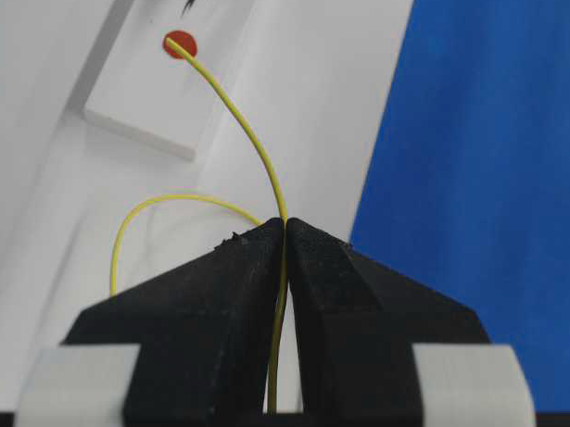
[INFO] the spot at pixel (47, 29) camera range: 28.7 centimetres
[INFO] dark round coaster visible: no
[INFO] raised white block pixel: (154, 91)
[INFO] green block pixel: green block not visible
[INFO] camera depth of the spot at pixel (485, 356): 6.9 centimetres
